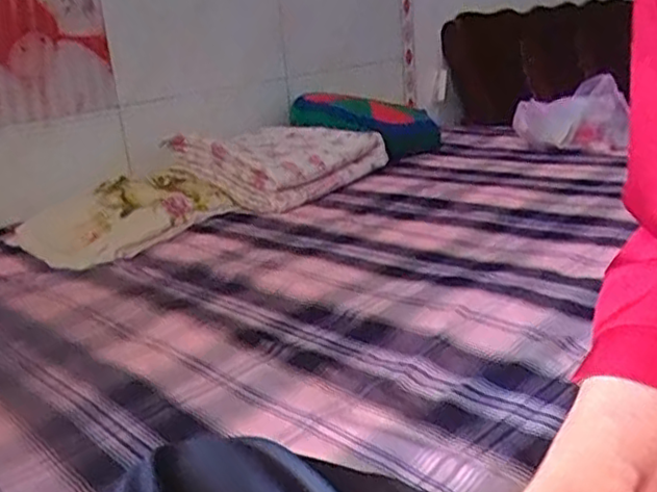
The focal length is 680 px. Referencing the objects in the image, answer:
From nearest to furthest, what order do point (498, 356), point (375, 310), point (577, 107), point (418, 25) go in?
1. point (498, 356)
2. point (375, 310)
3. point (577, 107)
4. point (418, 25)

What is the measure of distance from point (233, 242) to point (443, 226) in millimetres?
396

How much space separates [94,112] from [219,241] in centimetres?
59.2

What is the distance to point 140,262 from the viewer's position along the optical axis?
125.0 cm

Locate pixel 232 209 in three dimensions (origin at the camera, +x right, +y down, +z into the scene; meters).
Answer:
(-0.217, -0.082, 1.533)

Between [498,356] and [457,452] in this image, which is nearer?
[457,452]

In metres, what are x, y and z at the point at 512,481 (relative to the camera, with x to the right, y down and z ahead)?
(0.159, 0.204, 0.589)

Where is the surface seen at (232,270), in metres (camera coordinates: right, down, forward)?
(-0.166, 0.043, 1.171)

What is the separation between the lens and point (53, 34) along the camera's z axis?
5.189 ft

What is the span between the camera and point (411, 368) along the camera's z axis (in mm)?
788

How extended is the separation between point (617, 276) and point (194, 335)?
66.2 centimetres

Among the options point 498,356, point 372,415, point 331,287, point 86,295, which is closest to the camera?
point 372,415

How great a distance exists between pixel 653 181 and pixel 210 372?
61.3 cm

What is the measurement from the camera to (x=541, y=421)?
66.3cm

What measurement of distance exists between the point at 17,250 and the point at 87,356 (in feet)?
2.040

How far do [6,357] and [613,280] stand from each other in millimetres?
838

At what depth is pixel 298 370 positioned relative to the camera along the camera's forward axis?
81.5 cm

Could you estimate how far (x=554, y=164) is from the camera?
1.669 meters

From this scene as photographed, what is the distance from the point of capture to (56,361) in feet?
2.986

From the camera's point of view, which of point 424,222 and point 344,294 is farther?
point 424,222

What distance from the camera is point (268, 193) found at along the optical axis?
1.508m

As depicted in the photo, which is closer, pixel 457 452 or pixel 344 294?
pixel 457 452

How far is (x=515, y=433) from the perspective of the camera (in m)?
0.653
